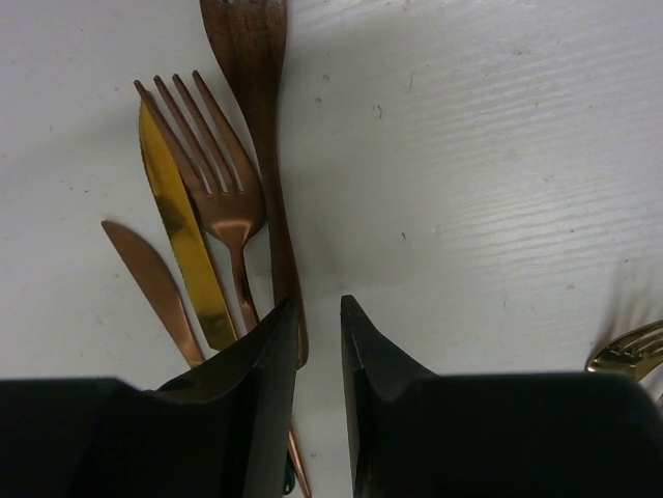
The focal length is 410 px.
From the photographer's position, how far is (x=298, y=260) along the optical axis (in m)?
0.157

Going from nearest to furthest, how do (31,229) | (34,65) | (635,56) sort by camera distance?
1. (635,56)
2. (34,65)
3. (31,229)

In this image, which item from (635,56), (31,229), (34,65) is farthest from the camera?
(31,229)

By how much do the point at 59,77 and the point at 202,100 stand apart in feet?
0.164

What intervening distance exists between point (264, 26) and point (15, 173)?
0.113 meters

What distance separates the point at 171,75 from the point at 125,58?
15mm

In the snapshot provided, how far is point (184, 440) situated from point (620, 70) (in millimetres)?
142

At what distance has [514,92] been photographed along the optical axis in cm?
12.2

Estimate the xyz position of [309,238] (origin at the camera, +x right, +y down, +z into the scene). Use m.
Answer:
(-0.009, -0.005, 0.152)

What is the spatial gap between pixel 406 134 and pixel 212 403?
103 mm

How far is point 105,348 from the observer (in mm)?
192

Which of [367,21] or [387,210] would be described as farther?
[387,210]

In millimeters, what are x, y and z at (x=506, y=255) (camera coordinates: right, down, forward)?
(62, 1, 147)

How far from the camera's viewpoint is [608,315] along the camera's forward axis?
0.502ft

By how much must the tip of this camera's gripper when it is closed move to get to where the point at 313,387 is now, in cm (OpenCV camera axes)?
(-0.4, 4.3, 3.8)

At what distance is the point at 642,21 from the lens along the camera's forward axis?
0.362 ft

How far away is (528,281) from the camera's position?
15.0cm

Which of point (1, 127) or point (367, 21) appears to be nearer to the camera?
point (367, 21)

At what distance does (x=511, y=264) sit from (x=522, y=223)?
1.6 cm

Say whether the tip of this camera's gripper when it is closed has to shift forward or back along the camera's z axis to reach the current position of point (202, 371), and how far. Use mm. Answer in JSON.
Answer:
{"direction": "back", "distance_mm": 66}

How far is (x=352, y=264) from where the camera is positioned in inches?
6.11

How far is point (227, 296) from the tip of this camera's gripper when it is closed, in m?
0.043

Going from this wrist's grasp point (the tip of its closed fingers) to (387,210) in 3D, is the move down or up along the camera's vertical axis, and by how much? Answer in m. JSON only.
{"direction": "up", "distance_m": 0.034}

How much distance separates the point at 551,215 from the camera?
0.138m

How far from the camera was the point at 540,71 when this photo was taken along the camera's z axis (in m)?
0.119

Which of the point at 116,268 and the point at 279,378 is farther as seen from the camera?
the point at 116,268

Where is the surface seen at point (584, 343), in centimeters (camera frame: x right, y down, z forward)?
(9.9, 3.6, 16.0)
